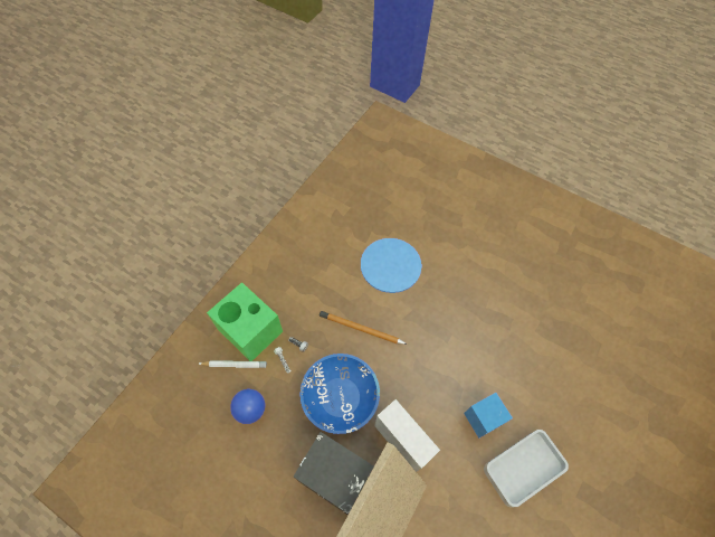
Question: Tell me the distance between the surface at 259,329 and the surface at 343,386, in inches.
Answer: 5.3

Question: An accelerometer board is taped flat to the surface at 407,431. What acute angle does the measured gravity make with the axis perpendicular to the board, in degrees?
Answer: 0

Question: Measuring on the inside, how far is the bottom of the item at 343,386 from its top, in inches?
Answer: 1.1

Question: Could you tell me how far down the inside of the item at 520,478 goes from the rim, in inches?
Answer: 0.5

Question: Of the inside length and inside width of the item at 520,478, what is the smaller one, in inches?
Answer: 2.0

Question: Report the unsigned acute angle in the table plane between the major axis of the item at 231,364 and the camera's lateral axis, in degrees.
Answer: 1

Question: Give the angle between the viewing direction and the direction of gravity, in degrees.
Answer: 28

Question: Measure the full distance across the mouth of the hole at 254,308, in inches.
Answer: 0.6

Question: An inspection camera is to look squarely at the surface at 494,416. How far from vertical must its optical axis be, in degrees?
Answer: 0

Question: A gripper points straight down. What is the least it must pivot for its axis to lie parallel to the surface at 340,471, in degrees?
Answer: 90

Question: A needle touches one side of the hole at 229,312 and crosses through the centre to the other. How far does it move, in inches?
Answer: 1.2

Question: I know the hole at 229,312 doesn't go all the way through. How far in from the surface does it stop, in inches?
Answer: 1.4

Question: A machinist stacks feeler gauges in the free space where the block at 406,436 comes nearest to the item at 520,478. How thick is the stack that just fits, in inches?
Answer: 2.6

